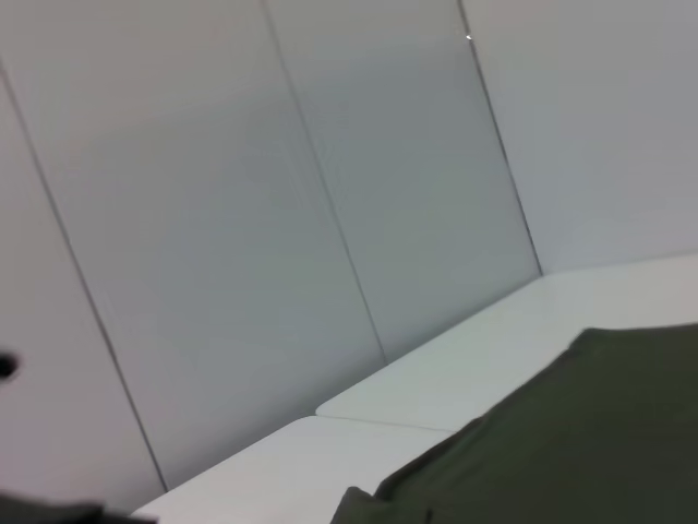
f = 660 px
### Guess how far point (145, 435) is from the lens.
Roughly 880 mm

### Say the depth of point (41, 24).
Roughly 860 mm

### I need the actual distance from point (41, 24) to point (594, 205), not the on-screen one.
Roughly 904 mm

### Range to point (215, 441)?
Roughly 931 mm

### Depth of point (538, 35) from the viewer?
Roughly 1136 mm

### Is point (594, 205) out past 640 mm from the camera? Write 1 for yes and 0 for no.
1

